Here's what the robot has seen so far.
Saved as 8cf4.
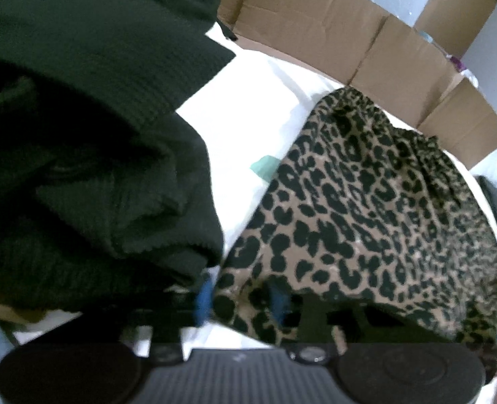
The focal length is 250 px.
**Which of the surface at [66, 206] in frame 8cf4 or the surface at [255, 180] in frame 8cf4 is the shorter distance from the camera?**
The surface at [66, 206] in frame 8cf4

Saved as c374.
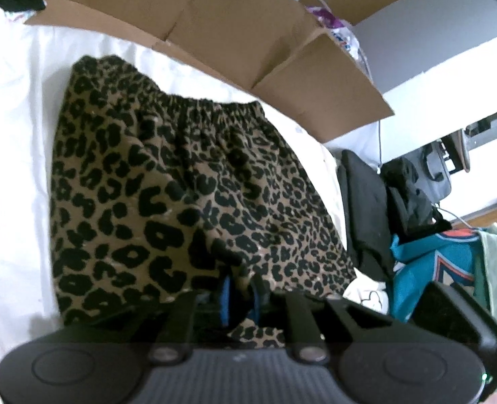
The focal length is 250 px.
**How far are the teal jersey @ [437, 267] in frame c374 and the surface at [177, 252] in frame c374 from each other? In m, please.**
0.536 m

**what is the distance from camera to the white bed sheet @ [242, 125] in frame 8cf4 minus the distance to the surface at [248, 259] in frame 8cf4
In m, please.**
0.080 m

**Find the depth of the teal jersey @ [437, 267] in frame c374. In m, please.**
0.423 m

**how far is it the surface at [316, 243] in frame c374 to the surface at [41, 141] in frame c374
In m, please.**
0.399 m

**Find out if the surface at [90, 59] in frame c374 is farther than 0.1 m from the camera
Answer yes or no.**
Yes

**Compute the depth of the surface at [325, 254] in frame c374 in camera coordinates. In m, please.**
0.395 m

